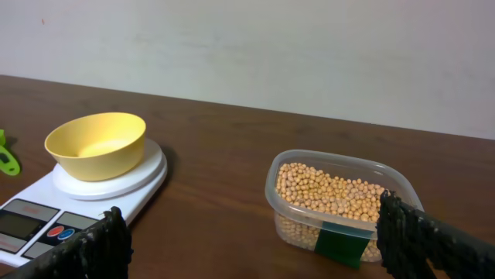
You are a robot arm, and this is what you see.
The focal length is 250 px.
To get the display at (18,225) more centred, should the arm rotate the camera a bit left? yes
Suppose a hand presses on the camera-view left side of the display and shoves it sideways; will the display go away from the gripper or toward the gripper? toward the gripper
